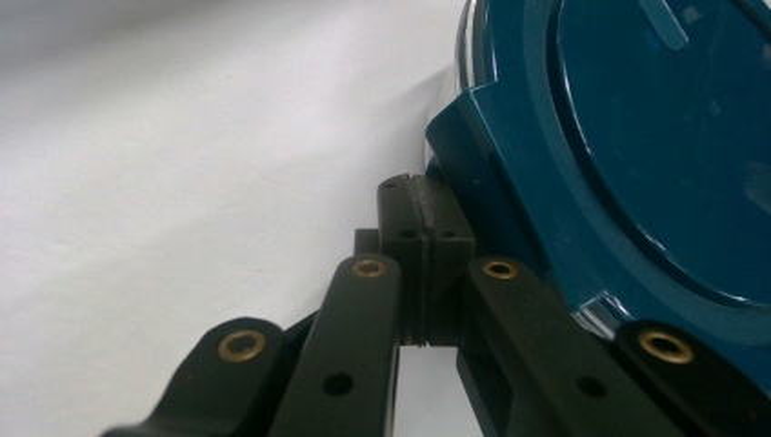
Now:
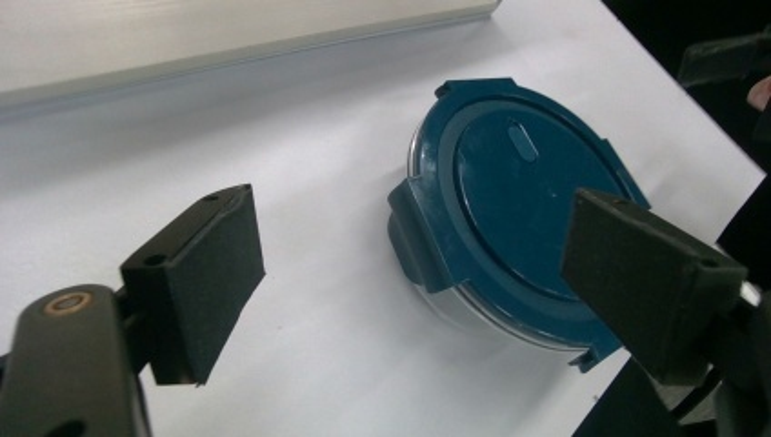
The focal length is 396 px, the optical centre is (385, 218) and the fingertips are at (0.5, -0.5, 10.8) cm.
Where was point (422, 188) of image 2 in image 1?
[499, 109]
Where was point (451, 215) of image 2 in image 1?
[557, 161]
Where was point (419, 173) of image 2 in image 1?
[490, 79]
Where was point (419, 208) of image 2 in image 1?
[497, 152]
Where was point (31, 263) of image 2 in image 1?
out of view
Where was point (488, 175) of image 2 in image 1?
[610, 72]
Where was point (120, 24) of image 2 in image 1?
out of view
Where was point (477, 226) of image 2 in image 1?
[603, 176]
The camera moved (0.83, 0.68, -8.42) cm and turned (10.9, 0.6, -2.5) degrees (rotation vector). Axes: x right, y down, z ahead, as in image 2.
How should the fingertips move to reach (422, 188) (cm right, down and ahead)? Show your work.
Match in image 1: (499, 109)
Lens distortion: small
Without the rotation = (499, 109) rotated by (-10.9, -0.6, 2.5) degrees = (494, 192)
Parallax in x = 494 − 422 = 72 px
Pixels from centre = 494 − 385 = 109 px
Depth = (focal length × move right − pixels from centre × move ahead) / parallax = (396 × 0.83 − 109 × (-8.42)) / 72 = (328.68 − (-917.78)) / 72 = 1246.46 / 72 = 17.3 cm
Right of the camera = (x − centre x) × depth / focal length = (422 − 385) × 17.3 / 396 = 1.6 cm
Down from the camera = (y − centre y) × depth / focal length = (188 − 218) × 17.3 / 396 = -1.3 cm
Offset = (right, down, depth) − fingertips = (1.6, -1.3, 17.3) − (0.5, -0.5, 10.8) = (1.1, -0.8, 6.5) cm
Between the fingers? no
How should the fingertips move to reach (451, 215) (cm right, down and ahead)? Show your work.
Match in image 1: (557, 161)
Lens distortion: small
Without the rotation = (557, 161) rotated by (-10.9, -0.6, 2.5) degrees = (552, 244)
Parallax in x = 552 − 451 = 101 px
Pixels from centre = 552 − 385 = 167 px
Depth = (focal length × move right − pixels from centre × move ahead) / parallax = (396 × 0.83 − 167 × (-8.42)) / 101 = (328.68 − (-1406.14)) / 101 = 1734.82 / 101 = 17.2 cm
Right of the camera = (x − centre x) × depth / focal length = (451 − 385) × 17.2 / 396 = 2.9 cm
Down from the camera = (y − centre y) × depth / focal length = (215 − 218) × 17.2 / 396 = -0.1 cm
Offset = (right, down, depth) − fingertips = (2.9, -0.1, 17.2) − (0.5, -0.5, 10.8) = (2.4, 0.4, 6.4) cm
Between the fingers? no
